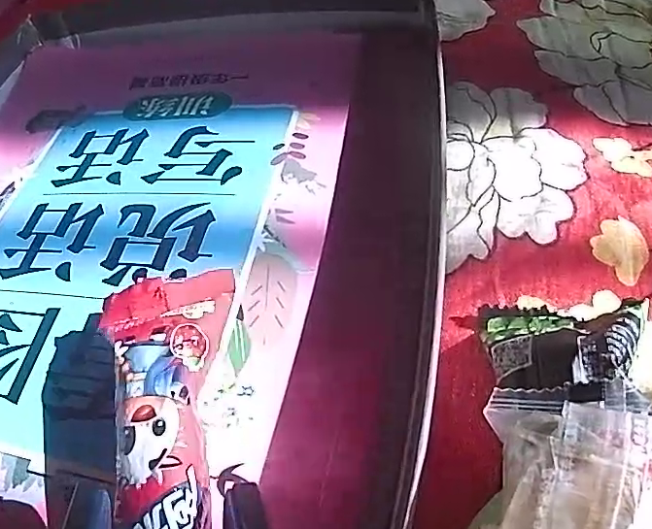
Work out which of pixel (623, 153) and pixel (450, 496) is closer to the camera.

Pixel (450, 496).

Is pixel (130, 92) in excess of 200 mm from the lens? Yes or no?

Yes.

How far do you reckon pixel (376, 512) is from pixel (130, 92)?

225 mm.

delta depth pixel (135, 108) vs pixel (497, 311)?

92 mm.

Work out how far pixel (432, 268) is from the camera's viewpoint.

148 mm.

